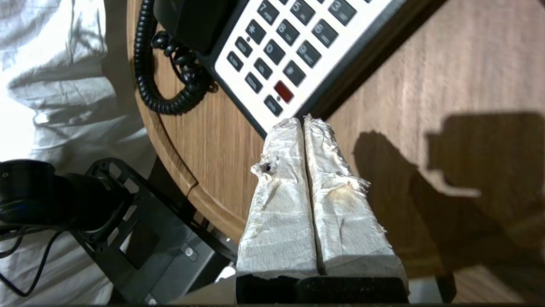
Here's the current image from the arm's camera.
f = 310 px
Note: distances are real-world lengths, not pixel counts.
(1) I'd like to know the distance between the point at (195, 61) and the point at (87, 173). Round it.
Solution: 42 cm
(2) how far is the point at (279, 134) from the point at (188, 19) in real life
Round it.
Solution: 14 cm
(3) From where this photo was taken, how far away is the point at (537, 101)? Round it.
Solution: 17 cm
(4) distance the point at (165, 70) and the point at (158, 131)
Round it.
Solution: 6 cm
